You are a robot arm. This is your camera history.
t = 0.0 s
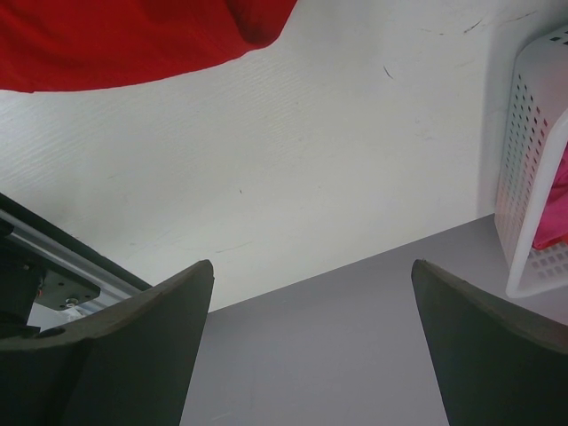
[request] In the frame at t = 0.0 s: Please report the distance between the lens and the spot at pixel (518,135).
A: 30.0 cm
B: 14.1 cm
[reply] A
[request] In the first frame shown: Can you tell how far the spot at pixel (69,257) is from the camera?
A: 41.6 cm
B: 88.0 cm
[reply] A
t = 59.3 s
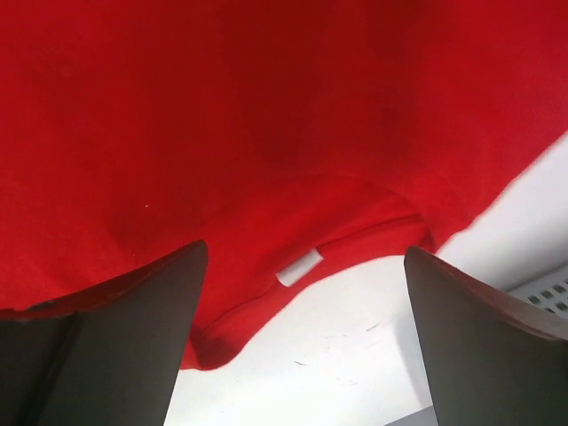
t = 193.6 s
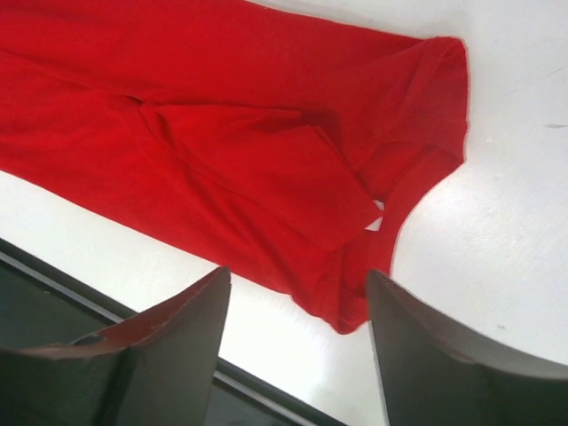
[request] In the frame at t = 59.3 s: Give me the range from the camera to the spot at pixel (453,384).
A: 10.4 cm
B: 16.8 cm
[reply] A
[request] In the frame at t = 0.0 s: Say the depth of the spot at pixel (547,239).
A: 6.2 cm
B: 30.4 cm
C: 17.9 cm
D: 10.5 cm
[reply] B
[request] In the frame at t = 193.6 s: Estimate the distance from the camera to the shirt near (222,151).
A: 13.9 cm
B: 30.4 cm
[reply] B
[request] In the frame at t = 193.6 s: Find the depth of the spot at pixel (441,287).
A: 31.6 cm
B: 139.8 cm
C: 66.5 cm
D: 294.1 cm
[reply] A
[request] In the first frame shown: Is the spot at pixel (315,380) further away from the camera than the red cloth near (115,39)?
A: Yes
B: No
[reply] A
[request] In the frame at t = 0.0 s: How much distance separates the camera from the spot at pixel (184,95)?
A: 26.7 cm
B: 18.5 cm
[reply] A
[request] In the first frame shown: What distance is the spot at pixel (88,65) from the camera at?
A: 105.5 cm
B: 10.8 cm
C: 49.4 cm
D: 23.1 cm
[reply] D
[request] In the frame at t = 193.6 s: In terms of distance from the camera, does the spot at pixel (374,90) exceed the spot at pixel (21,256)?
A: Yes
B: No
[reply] B
